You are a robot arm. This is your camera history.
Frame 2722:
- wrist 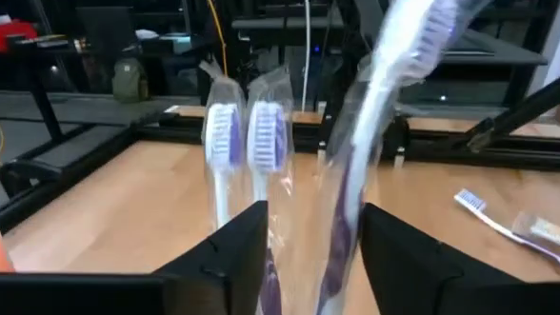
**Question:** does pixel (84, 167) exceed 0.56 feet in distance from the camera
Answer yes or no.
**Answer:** yes

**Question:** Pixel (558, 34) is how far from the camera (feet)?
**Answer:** 8.2

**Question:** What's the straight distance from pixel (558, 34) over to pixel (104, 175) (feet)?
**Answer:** 11.3

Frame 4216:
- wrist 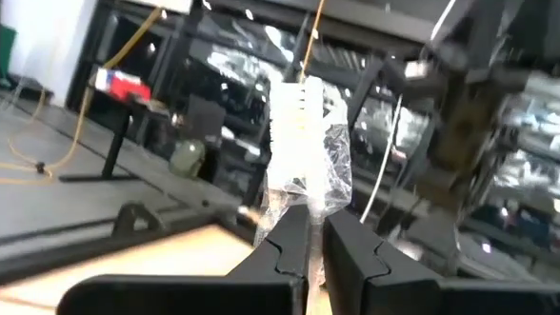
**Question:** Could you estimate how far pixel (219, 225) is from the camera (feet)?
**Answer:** 2.0

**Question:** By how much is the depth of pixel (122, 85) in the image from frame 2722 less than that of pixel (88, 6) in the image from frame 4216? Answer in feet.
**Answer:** 3.7

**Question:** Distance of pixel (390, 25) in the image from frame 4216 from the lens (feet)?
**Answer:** 9.8

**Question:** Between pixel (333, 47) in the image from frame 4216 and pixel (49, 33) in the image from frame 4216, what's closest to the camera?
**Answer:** pixel (333, 47) in the image from frame 4216

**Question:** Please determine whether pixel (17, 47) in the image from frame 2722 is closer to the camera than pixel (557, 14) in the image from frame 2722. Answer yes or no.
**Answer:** yes

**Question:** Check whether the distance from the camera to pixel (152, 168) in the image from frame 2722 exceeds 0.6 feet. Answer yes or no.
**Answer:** yes

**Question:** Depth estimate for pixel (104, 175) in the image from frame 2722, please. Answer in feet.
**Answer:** 1.4

